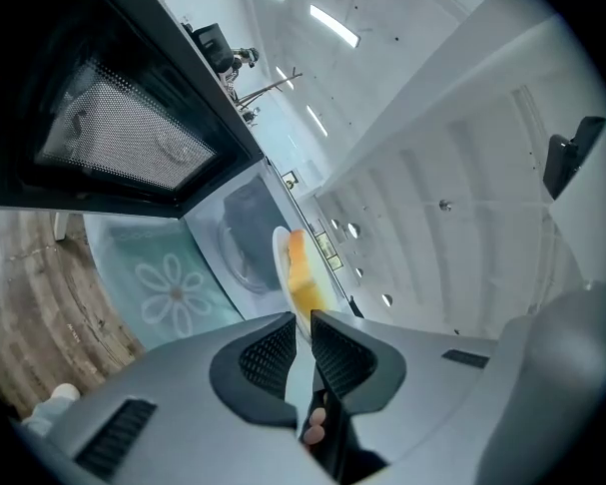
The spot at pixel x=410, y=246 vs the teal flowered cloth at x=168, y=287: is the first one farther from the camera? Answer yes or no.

yes

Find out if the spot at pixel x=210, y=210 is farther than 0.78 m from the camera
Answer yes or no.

no

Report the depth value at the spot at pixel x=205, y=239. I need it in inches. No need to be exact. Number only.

13

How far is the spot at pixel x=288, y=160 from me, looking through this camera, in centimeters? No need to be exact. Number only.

463

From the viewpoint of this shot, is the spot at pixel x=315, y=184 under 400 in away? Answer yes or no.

yes

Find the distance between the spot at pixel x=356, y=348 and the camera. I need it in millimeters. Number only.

66

